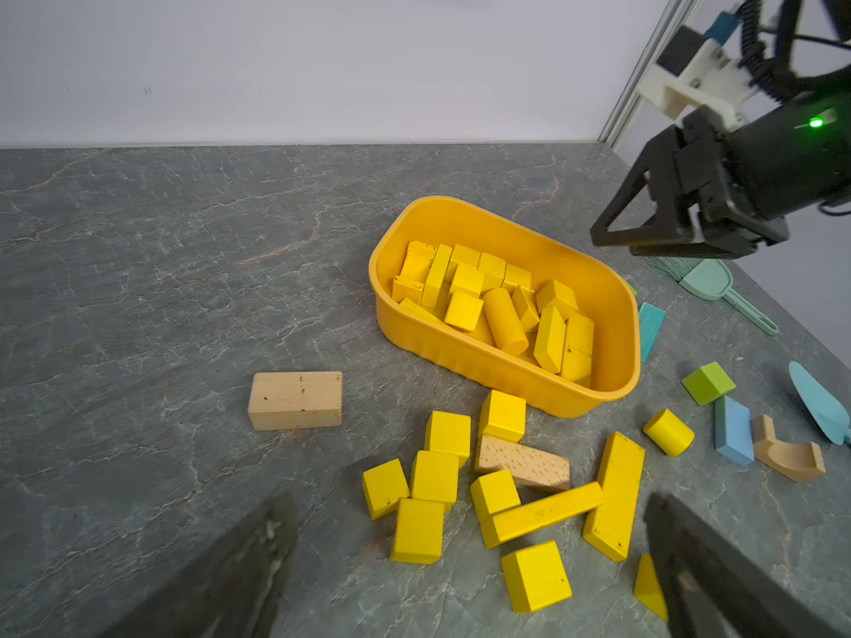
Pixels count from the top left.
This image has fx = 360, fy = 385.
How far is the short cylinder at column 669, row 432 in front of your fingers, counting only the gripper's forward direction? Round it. The short cylinder at column 669, row 432: 18 centimetres.
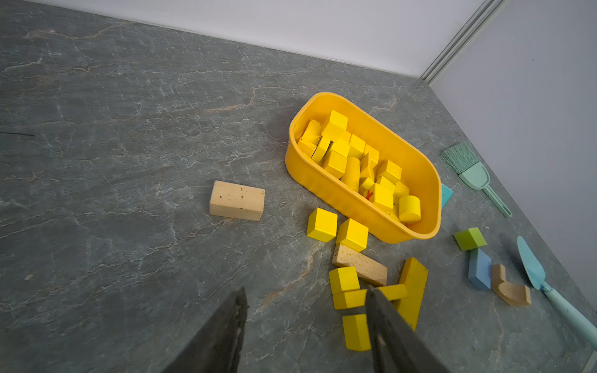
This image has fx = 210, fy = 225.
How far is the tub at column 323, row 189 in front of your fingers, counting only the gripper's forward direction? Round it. The tub at column 323, row 189: 19 centimetres.
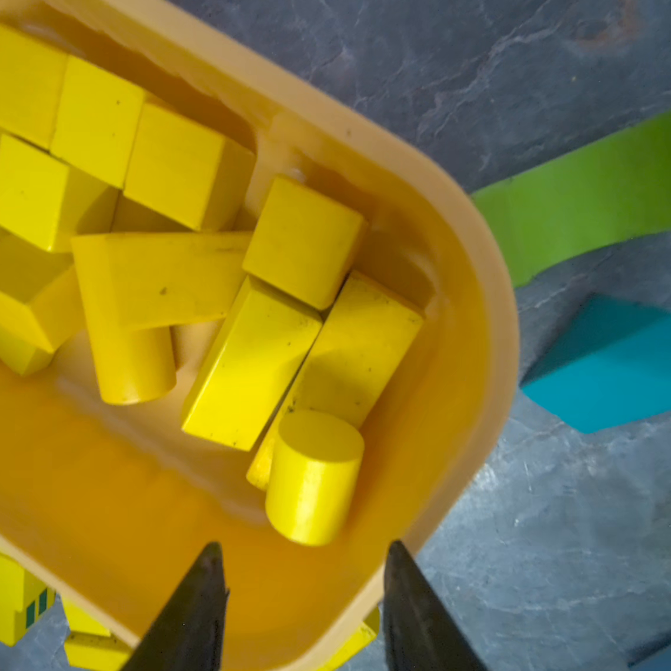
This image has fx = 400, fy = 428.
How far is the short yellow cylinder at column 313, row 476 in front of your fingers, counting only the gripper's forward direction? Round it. The short yellow cylinder at column 313, row 476: 3 centimetres.
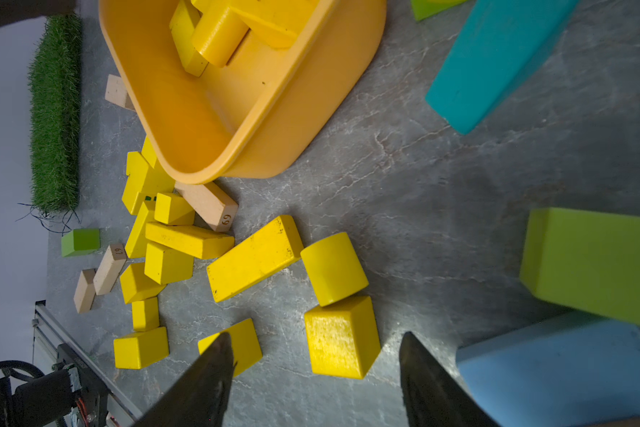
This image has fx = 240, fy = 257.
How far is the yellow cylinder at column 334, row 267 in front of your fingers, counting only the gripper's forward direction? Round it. The yellow cylinder at column 334, row 267: 4 centimetres.
